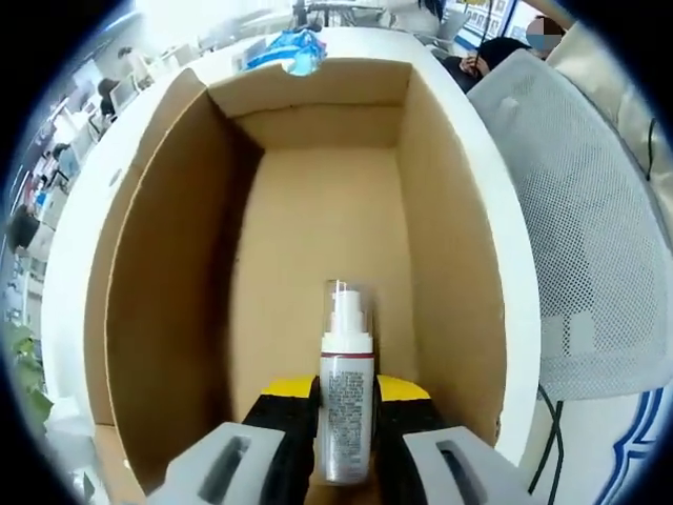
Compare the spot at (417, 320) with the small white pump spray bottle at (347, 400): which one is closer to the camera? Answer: small white pump spray bottle at (347, 400)
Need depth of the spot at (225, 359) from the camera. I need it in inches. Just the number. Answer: 5.1
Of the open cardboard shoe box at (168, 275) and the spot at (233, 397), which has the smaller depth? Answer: open cardboard shoe box at (168, 275)
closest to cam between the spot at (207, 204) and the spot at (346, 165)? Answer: spot at (207, 204)
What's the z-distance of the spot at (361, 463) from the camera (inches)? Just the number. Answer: 3.3
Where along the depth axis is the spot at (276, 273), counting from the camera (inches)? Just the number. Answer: 5.8
